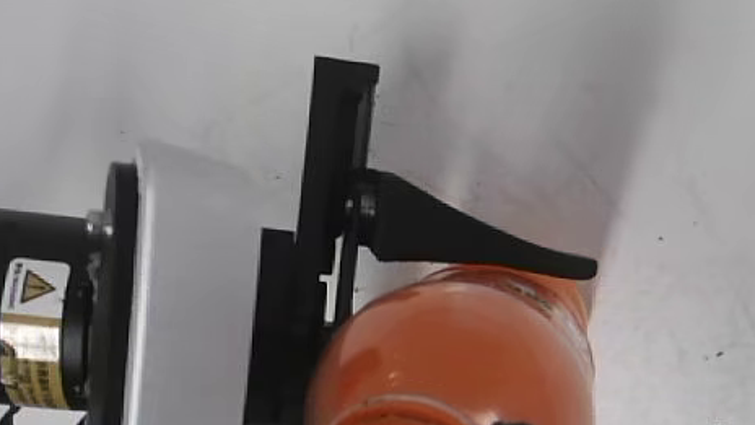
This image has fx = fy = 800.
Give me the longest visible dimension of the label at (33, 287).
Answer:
3.9 centimetres
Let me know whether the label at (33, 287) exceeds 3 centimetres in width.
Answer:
nope
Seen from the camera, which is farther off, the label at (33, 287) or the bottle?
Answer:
the label
